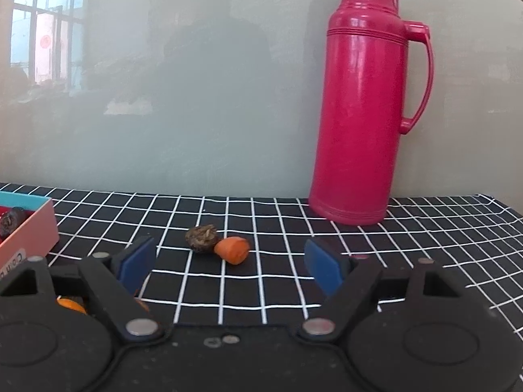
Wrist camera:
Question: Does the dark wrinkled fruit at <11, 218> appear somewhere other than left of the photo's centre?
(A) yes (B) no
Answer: (B) no

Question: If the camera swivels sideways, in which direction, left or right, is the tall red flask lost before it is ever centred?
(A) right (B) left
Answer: (B) left

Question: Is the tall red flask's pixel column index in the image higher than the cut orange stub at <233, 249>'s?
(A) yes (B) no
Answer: (A) yes

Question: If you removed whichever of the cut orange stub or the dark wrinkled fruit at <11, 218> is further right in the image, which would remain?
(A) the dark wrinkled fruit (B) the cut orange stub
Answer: (A) the dark wrinkled fruit

